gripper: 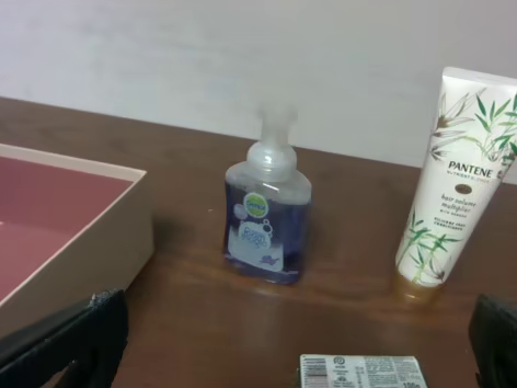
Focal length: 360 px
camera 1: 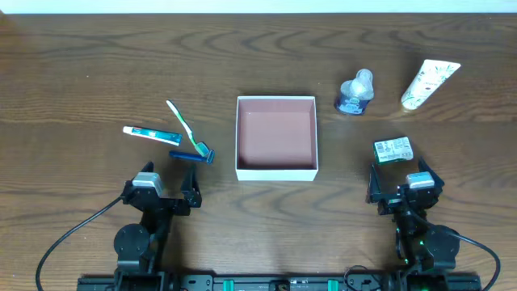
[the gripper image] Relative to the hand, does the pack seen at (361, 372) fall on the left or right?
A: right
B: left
A: right

